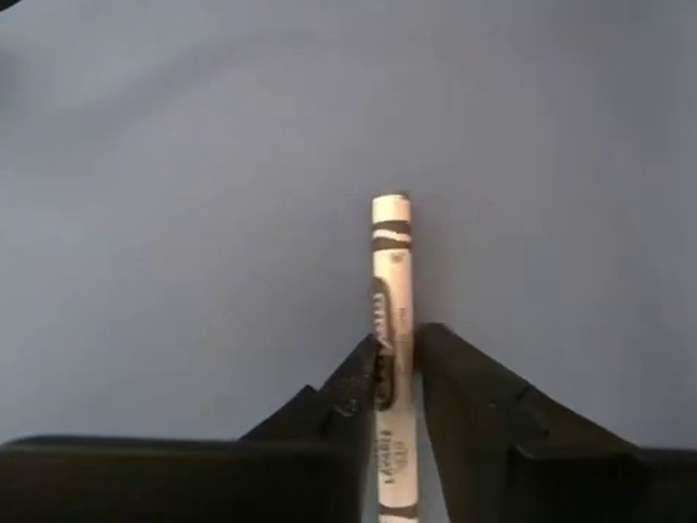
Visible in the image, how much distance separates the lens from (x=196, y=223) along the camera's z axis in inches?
4.07

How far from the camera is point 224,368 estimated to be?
0.10 metres

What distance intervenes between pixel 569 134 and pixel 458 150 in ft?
0.09

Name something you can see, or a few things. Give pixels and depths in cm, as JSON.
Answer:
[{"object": "grey-white crayon", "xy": [389, 292], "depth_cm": 9.6}]

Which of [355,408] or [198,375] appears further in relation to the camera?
[198,375]

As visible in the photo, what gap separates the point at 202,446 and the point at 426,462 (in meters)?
0.07

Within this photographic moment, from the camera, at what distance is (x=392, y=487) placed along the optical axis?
0.09m

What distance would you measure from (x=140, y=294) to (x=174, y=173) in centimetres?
2.8

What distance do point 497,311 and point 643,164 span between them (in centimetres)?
4.9

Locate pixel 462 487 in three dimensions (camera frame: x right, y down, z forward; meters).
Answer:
(0.019, 0.037, 0.076)

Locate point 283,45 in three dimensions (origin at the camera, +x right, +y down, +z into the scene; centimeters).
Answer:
(-1.5, -5.0, 10.8)

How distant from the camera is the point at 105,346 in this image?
0.328 ft

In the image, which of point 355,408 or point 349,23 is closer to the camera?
point 355,408

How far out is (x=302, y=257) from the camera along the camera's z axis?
0.340ft

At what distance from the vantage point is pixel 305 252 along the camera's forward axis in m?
0.10

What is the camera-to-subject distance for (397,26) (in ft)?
0.36

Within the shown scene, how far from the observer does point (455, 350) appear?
0.09 m

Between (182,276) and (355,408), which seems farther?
(182,276)
